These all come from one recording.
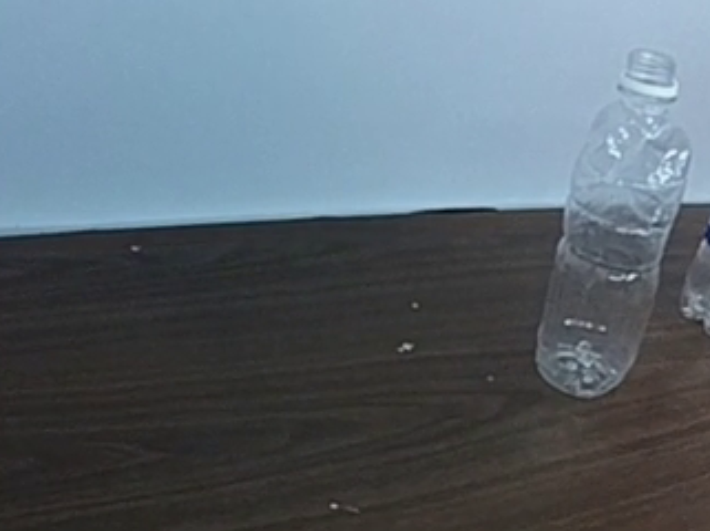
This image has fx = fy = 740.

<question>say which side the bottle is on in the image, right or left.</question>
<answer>right</answer>
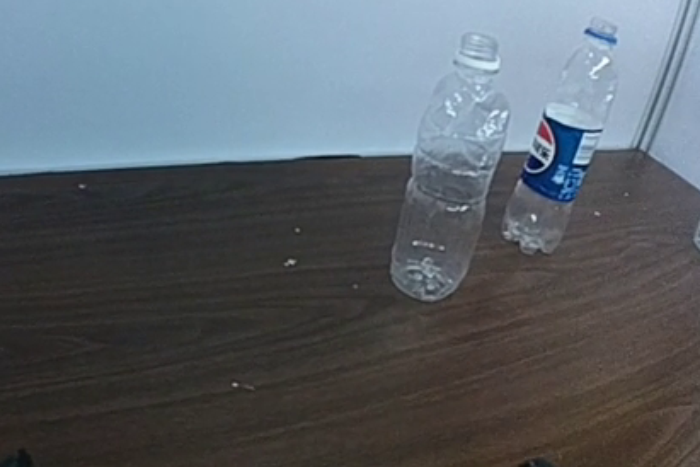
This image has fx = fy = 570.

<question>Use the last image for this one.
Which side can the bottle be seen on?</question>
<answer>right</answer>
